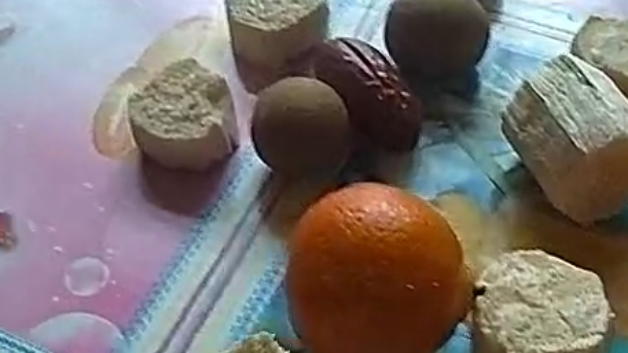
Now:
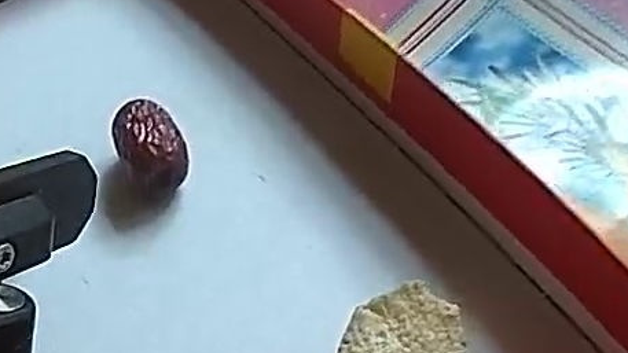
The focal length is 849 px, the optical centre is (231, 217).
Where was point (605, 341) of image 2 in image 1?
out of view
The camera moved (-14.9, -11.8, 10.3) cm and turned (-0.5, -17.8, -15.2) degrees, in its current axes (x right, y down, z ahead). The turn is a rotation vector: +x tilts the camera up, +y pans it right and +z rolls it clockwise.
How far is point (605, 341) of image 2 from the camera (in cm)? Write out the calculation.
Match in image 1: out of view, so can't triangulate
Depth ≈ 17.9 cm
